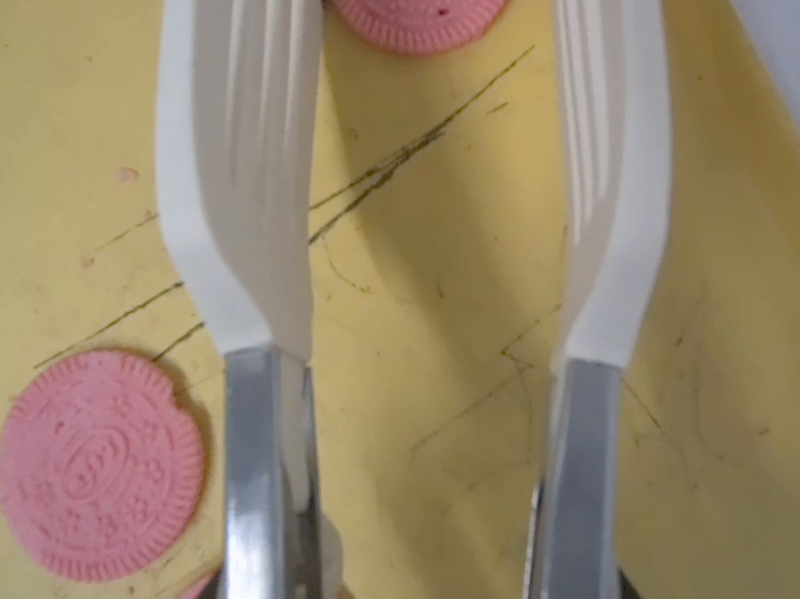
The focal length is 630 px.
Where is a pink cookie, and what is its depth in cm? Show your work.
Location: (99, 456)
Endpoints: (42, 373), (152, 560)
Span in the image = sqrt((152 - 42)**2 + (560 - 373)**2) = 217 px
True span ~ 4.3 cm
Distance from the camera = focal length * true span / span in the image = 630 * 4.3 / 217 = 12.5 cm
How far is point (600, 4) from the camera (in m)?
0.084
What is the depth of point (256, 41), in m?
0.094
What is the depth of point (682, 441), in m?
0.129
